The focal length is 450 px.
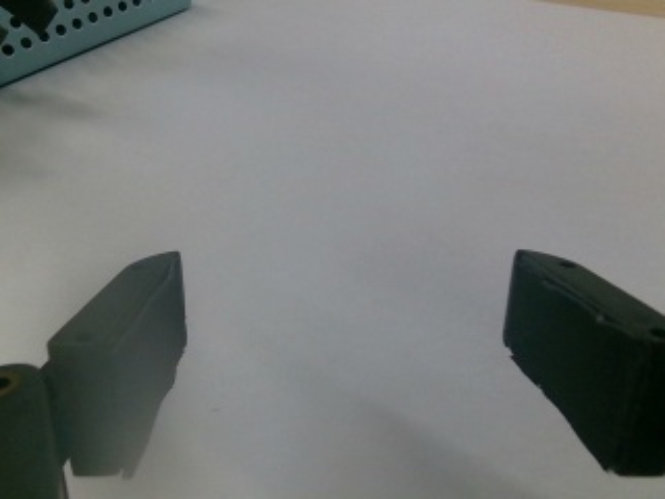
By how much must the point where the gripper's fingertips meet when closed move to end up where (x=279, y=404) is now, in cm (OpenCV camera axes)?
(-1.9, 4.5, 3.6)

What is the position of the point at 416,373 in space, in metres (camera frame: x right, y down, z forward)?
(0.028, 0.042, 0.154)

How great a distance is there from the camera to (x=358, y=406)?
0.482ft

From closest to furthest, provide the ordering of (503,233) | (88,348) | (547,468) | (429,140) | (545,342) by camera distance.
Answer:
(88,348), (545,342), (547,468), (503,233), (429,140)

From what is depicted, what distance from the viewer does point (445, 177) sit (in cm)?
22.6

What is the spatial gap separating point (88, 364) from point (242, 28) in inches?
15.53

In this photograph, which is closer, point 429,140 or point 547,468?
point 547,468

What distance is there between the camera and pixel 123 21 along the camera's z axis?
0.392 m

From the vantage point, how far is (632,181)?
21.3 centimetres

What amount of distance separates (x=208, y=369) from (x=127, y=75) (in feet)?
0.914

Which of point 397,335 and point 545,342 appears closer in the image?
point 545,342

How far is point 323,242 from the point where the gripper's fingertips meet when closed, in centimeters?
8.8

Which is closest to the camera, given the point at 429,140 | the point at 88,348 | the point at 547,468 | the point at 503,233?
the point at 88,348

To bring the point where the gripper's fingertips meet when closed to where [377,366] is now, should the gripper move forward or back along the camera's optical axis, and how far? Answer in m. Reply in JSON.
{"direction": "forward", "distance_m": 0.044}

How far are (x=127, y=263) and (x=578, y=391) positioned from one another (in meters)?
0.181

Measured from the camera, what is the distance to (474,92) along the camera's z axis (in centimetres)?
28.1

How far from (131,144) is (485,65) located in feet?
0.768

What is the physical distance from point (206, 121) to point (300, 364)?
186 mm

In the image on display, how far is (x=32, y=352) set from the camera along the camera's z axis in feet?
0.550

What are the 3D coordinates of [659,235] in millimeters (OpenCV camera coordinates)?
(132, -5, 189)

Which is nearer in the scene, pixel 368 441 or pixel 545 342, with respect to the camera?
pixel 545 342

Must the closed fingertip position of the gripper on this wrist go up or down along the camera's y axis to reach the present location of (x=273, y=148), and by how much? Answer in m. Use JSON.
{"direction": "up", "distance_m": 0.064}

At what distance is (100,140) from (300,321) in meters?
0.195

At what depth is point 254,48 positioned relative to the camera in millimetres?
356

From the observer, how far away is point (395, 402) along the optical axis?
0.147 m

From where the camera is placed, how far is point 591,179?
8.51 inches

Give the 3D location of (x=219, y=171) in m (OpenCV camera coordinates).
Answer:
(-0.062, -0.042, 0.242)
